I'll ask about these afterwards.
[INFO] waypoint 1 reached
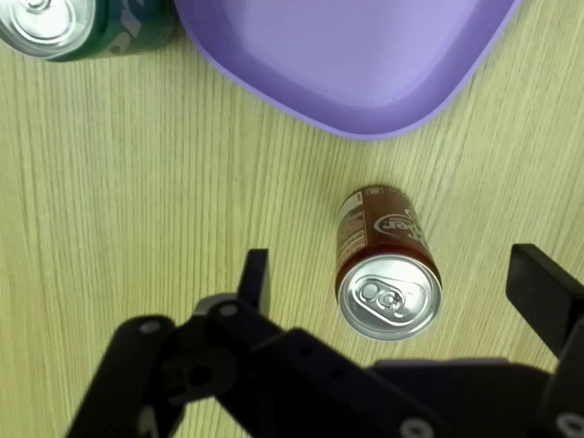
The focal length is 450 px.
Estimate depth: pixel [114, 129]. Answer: About 32.2 cm from the camera.
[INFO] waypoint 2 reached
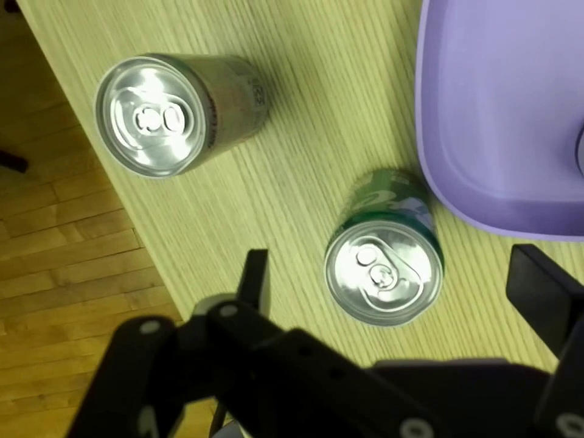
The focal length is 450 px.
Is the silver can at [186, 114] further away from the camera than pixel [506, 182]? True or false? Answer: false
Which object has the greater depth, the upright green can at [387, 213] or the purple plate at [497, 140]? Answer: The purple plate lies farther out.
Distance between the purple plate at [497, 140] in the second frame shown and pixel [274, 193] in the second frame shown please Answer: My estimate is 14.8 cm.
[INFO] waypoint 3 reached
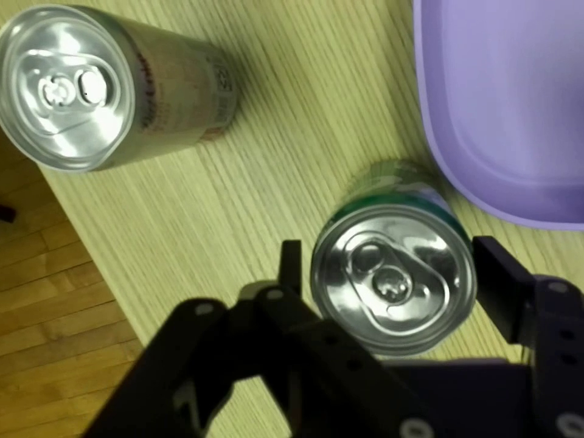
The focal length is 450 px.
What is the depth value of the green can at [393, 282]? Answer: It's about 14.9 cm away.
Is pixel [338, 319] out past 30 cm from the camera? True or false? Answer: false
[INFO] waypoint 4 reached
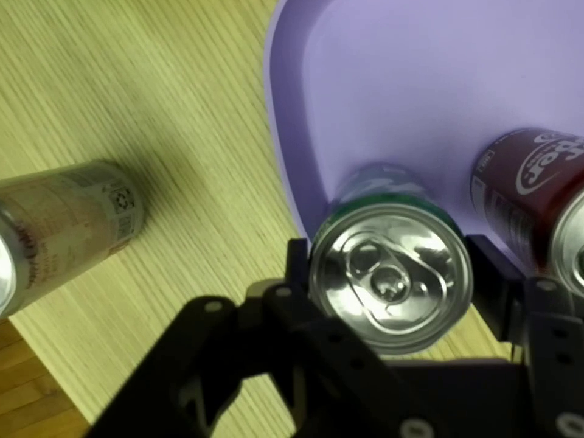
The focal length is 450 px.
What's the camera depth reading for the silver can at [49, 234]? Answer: Its depth is about 19.2 cm.
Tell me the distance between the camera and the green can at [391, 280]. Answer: The camera is 15.3 cm from the green can at [391, 280].
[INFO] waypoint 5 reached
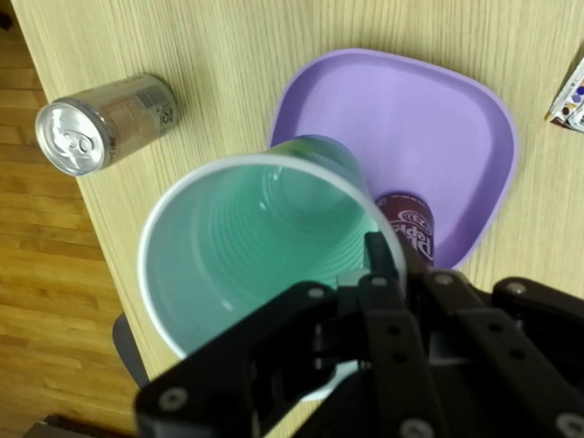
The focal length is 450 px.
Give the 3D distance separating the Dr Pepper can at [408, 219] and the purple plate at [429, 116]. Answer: Around 8.1 cm.
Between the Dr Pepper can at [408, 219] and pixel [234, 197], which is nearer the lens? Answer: Pixel [234, 197] is closer.
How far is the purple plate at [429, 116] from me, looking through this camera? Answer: Around 34.0 cm.
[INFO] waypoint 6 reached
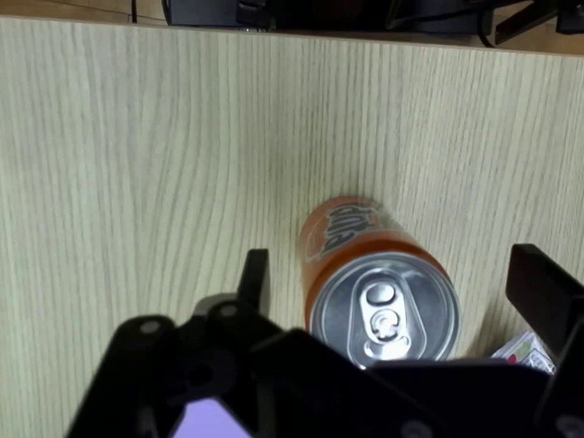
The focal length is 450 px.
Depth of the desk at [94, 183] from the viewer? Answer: Roughly 25.0 cm.
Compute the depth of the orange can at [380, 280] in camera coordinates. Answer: About 14.9 cm from the camera.
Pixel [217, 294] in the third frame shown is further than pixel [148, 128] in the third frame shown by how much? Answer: Something like 12.5 cm.
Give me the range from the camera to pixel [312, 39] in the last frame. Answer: About 23.3 cm.
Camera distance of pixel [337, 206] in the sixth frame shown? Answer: Around 22.6 cm.
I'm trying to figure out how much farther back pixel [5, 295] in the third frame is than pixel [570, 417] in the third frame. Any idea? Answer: 114.5 cm behind.
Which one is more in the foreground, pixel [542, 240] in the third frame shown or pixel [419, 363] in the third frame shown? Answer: Should be pixel [419, 363] in the third frame shown.
